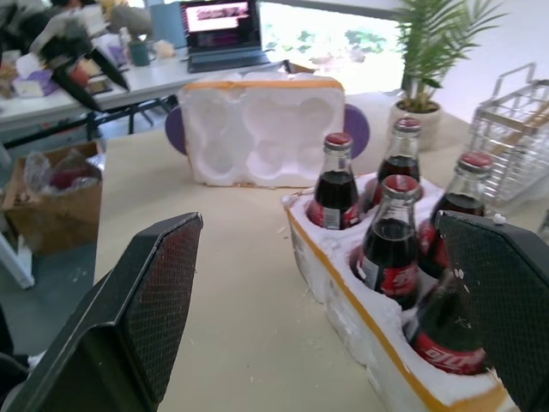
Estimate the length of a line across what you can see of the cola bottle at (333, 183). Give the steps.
Actual span ≈ 9.9 cm
Edge pixels: (333, 133), (333, 229)
Span in pixels = 229 - 133 = 96 px
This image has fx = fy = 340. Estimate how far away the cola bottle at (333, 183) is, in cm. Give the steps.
Depth = focal length · actual span / span in pixels = 340 · 9.9 / 96 = 35.1 cm
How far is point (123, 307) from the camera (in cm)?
5.8
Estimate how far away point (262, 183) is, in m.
0.591
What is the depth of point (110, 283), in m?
0.064
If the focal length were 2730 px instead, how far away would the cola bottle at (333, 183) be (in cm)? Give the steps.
Depth = focal length · actual span / span in pixels = 2730 · 9.9 / 96 = 281.5 cm
